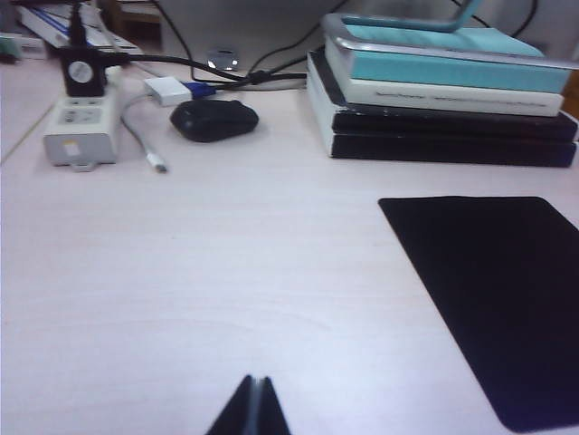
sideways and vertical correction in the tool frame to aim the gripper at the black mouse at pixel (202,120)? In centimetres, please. Left by 9.3 cm / down by 3.8 cm
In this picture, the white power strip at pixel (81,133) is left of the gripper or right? Left
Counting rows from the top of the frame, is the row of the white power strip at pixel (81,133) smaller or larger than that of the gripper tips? Smaller
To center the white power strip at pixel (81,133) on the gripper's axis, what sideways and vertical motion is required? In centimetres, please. Left by 18.1 cm / down by 3.0 cm
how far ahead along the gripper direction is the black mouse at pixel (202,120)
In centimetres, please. 35.7 cm
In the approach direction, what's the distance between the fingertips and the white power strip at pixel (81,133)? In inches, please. 11.2 in
